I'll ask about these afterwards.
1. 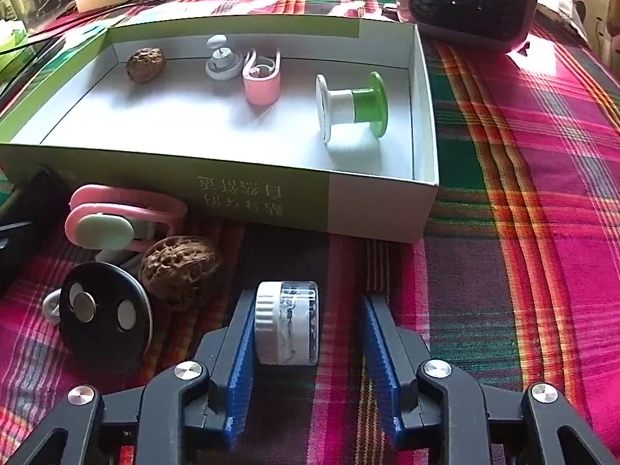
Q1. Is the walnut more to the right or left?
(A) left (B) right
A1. (A) left

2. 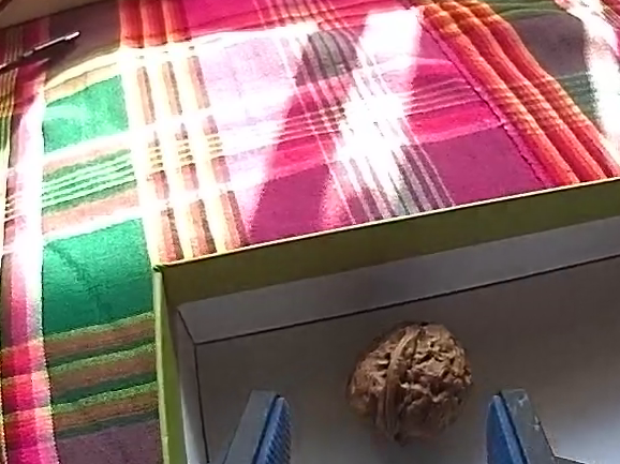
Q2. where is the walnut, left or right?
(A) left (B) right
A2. (B) right

